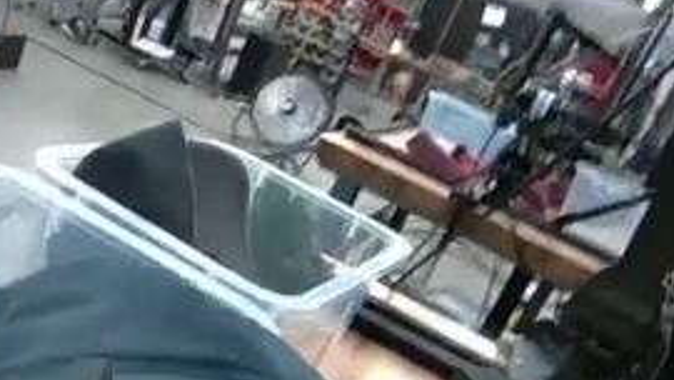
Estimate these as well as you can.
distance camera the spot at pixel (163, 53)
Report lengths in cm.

560.6 centimeters.

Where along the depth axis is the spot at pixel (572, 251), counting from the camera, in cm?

198.4 centimeters.

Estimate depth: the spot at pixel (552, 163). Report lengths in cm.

220.3 centimeters.

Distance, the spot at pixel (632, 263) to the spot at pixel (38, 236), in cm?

53.3 centimeters.

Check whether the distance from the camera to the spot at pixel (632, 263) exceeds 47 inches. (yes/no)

No.

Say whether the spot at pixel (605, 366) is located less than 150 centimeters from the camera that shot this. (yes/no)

Yes.

